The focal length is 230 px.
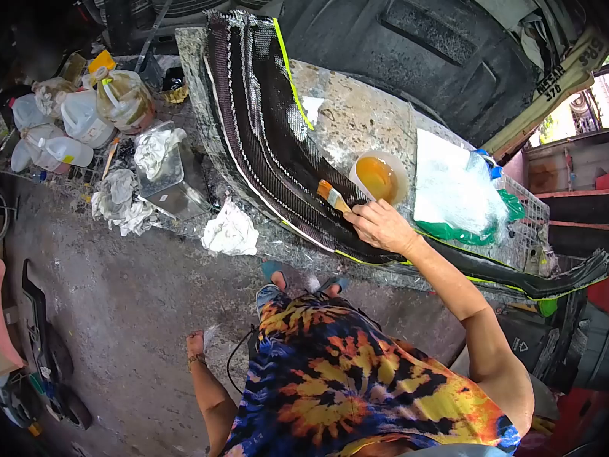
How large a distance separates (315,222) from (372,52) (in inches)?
50.72

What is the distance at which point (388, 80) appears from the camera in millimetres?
1250

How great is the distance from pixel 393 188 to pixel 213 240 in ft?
1.867

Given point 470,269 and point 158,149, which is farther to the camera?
point 470,269

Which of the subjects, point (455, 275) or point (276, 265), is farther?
point (276, 265)

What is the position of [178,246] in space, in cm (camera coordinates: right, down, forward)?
(-79.5, 11.3, 132.3)

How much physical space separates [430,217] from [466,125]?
1285 millimetres

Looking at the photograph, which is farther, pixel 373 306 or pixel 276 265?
pixel 373 306

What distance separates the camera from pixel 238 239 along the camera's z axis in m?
0.625

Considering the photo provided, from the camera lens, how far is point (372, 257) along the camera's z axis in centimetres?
61.0

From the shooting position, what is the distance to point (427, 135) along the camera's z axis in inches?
29.53

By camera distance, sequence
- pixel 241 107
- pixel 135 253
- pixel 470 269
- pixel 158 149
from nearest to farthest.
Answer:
pixel 241 107 < pixel 158 149 < pixel 470 269 < pixel 135 253

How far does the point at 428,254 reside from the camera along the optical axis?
0.413 m

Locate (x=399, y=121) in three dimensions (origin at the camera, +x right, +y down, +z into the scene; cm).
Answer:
(34.7, -39.1, 74.1)

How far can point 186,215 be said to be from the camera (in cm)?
61.7

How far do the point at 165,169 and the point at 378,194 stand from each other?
590 mm

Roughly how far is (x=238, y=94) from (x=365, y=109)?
56.8 centimetres

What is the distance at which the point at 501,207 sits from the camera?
747 millimetres

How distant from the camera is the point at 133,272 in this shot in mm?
1277

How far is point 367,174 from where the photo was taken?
2.267ft

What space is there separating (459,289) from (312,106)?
672mm

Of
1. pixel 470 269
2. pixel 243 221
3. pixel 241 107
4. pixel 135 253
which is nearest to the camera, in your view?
pixel 241 107

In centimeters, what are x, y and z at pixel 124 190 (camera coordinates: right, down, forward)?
(-50.4, -10.4, 50.3)
